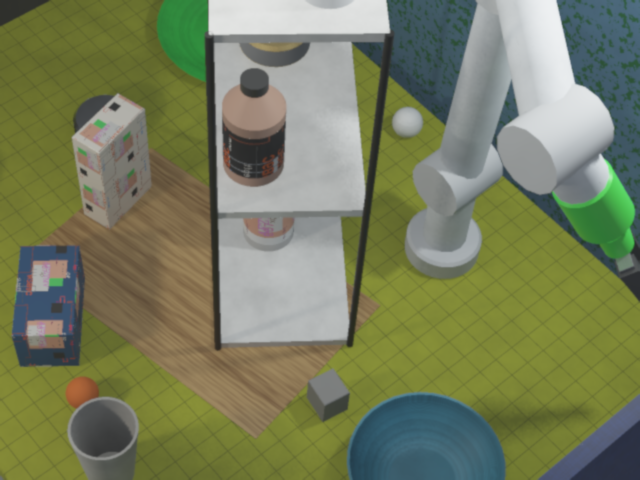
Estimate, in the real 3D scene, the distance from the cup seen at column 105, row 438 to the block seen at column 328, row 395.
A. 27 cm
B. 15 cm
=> A.
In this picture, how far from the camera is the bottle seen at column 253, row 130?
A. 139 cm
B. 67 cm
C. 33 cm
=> A.
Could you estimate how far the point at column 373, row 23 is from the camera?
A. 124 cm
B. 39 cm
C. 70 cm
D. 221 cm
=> A.
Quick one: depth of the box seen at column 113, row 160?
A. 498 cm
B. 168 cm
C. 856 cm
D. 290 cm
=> B.
